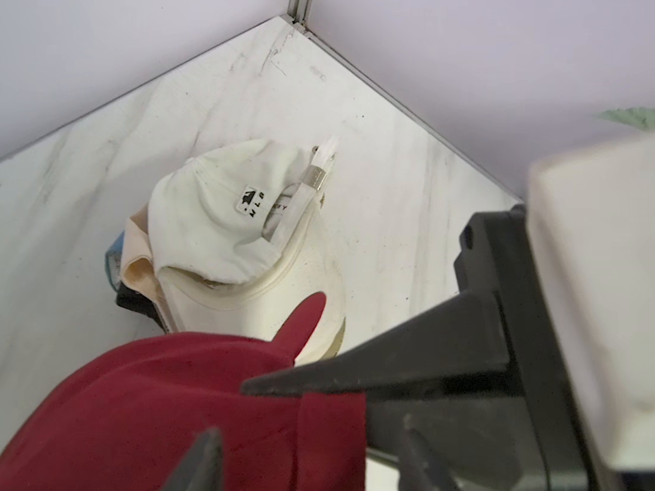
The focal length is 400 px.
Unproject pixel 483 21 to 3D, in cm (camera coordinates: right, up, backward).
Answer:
(23.5, 31.8, -60.3)

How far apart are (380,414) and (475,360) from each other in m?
0.029

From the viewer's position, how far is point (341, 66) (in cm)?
70.9

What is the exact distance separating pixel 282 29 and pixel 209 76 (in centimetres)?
19.0

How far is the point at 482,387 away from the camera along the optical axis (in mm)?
115

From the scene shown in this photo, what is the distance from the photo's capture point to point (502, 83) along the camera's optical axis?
639 millimetres

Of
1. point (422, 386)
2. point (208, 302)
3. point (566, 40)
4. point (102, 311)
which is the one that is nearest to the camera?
point (422, 386)

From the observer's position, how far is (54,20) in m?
0.425

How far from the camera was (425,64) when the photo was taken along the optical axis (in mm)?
697

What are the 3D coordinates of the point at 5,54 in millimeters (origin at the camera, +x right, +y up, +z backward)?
(-340, 189, -405)

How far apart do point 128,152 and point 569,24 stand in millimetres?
609

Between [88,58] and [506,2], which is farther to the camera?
[506,2]

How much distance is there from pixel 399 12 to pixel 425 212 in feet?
1.085

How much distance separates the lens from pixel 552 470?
3.77 inches

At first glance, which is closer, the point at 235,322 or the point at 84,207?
the point at 235,322

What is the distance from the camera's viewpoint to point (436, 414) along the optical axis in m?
0.107

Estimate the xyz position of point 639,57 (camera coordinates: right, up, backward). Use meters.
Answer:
(0.401, 0.228, -0.522)

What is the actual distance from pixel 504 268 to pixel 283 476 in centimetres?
8.0

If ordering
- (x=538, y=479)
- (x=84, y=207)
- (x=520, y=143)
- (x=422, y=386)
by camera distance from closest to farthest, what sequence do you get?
(x=538, y=479) → (x=422, y=386) → (x=84, y=207) → (x=520, y=143)

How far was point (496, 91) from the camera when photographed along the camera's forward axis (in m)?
0.654

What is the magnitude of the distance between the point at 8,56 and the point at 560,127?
732 millimetres

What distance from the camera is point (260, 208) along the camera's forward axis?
422mm

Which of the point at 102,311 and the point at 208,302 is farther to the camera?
the point at 102,311
